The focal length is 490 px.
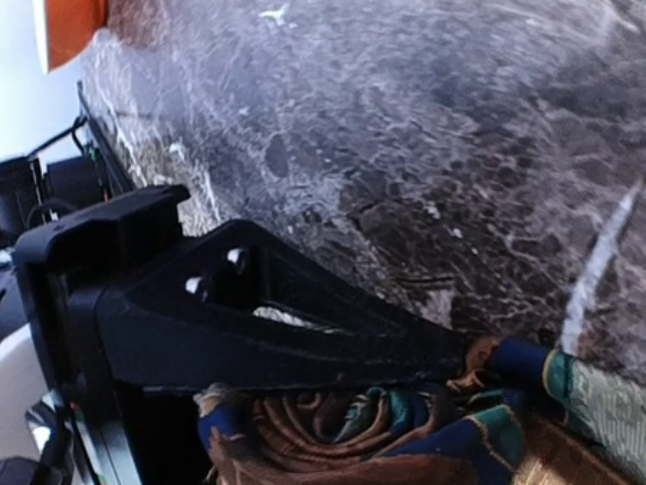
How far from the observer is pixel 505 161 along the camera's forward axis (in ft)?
0.311

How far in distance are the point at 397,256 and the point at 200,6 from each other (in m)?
0.149

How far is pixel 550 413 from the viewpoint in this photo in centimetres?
8.8

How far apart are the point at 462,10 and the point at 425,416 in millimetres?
83

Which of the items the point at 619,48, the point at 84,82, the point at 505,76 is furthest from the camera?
the point at 84,82

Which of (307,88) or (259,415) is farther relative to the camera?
(307,88)

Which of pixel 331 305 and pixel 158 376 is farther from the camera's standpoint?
pixel 331 305

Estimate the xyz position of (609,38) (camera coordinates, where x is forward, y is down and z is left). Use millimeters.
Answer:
(68, -35, -47)

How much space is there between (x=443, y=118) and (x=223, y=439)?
0.082 meters

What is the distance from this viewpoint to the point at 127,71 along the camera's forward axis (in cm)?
33.7

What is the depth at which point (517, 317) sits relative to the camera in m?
0.102

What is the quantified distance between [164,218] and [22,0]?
57.3 cm

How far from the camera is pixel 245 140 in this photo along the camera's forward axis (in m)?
0.195

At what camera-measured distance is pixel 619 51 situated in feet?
0.222

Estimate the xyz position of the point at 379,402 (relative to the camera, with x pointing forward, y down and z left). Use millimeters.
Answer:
(100, 34, -12)

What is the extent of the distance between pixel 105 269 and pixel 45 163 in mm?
423

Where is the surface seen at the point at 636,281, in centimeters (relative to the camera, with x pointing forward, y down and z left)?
(7.5, 0.6, -5.6)

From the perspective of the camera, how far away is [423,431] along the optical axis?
0.290 ft

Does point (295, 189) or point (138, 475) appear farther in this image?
point (295, 189)

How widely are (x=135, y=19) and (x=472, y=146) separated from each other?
0.277 metres

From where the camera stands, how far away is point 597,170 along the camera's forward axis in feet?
0.255

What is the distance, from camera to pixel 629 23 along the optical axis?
0.065 m

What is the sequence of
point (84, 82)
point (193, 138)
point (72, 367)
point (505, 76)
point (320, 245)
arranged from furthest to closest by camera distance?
point (84, 82) → point (193, 138) → point (320, 245) → point (72, 367) → point (505, 76)
